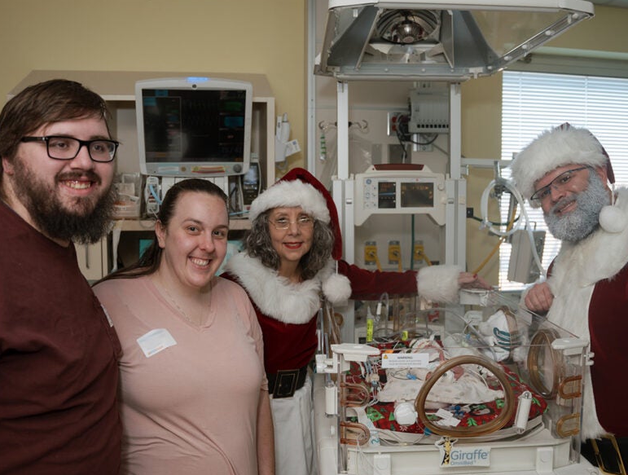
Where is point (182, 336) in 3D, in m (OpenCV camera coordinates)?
(-0.33, 0.25, 1.43)

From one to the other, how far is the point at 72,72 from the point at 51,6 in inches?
15.5

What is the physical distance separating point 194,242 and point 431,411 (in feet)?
2.43

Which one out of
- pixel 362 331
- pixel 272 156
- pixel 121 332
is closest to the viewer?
pixel 121 332

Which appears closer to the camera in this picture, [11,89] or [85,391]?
[85,391]

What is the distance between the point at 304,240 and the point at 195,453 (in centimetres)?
86

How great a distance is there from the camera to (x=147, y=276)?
1.54 metres

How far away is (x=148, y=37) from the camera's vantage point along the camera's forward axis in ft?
10.6

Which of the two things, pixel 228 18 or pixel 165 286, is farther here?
pixel 228 18

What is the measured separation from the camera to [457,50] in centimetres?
207

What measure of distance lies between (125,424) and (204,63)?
2382 millimetres

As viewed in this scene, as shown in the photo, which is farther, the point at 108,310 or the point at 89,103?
the point at 108,310

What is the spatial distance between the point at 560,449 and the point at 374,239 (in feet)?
6.86

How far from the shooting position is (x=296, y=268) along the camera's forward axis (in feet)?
6.84

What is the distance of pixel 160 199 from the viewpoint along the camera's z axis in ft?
9.45

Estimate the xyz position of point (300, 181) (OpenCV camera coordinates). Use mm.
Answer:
(-52, -211, 2135)

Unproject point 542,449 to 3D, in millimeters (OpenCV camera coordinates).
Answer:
(538, 499, 1324)

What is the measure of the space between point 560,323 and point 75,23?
115 inches

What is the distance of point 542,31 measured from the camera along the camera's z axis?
1.74 m

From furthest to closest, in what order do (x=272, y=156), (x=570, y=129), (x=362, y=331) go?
(x=272, y=156), (x=362, y=331), (x=570, y=129)

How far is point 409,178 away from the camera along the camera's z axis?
2543 mm

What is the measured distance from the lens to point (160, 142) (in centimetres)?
282

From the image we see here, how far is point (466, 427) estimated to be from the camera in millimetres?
1320
